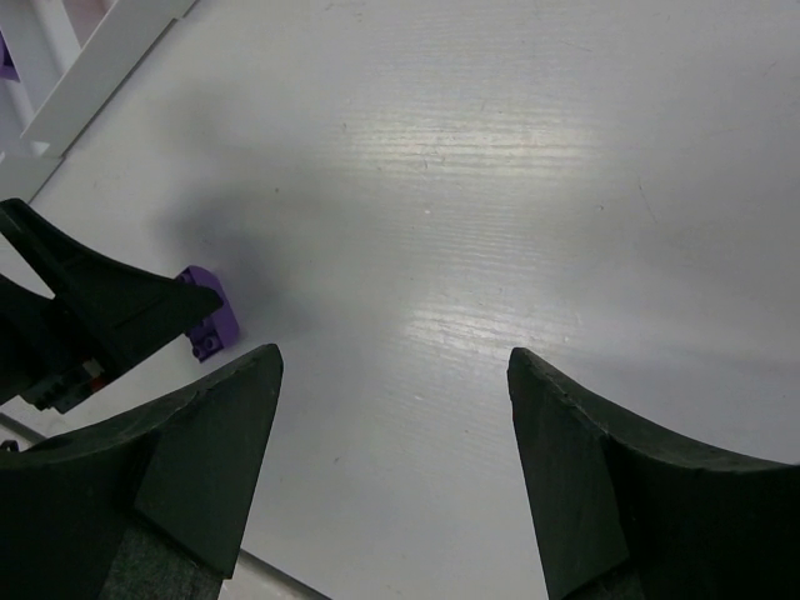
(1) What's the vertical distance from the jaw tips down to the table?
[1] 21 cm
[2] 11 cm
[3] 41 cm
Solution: [2] 11 cm
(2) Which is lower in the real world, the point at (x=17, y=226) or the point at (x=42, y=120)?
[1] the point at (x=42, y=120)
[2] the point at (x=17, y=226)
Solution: [1] the point at (x=42, y=120)
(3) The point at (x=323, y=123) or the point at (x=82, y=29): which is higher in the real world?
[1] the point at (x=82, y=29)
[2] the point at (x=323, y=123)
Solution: [1] the point at (x=82, y=29)
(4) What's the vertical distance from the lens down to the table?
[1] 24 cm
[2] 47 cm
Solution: [1] 24 cm
